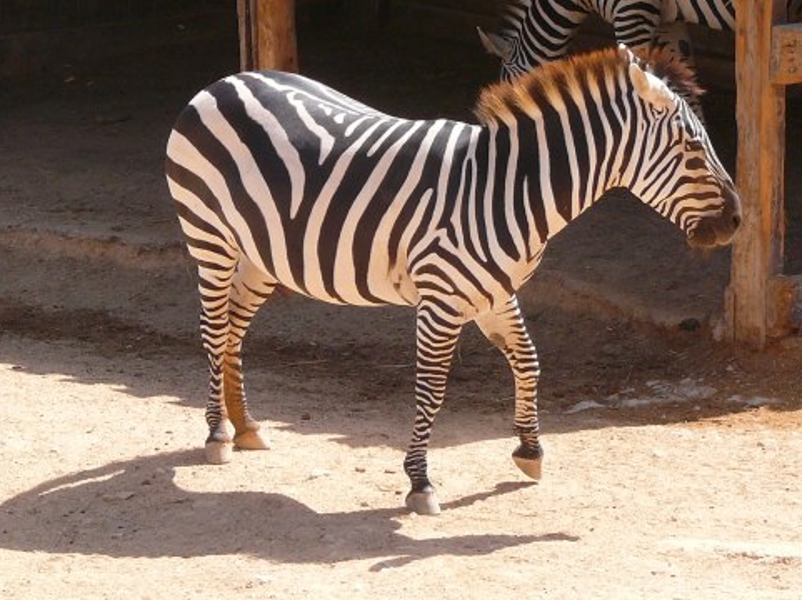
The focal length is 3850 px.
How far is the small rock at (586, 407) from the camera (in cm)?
1543.0
